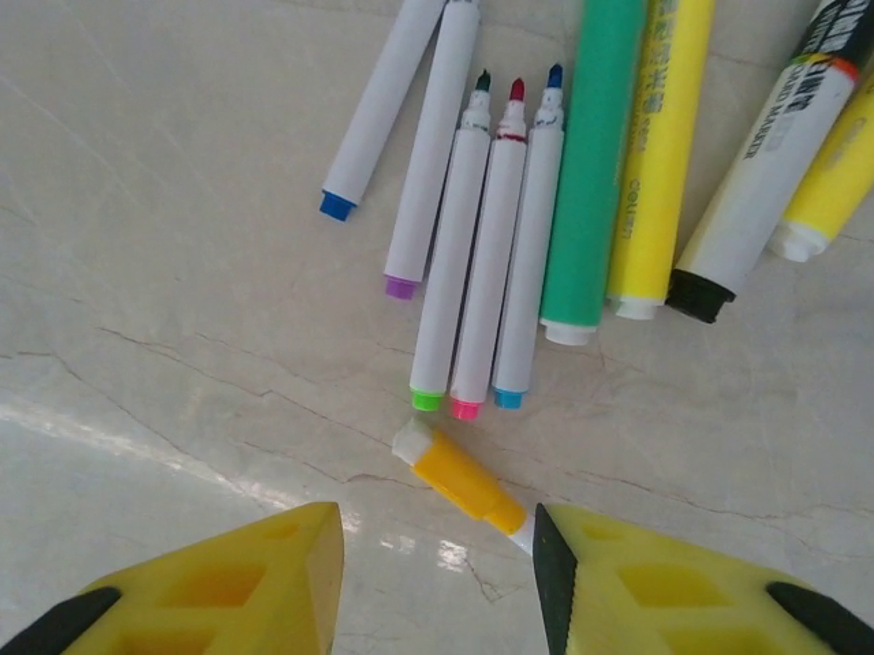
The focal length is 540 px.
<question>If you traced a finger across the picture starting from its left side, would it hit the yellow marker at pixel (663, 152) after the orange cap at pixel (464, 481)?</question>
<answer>yes</answer>
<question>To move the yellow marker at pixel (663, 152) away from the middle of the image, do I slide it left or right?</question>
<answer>right</answer>
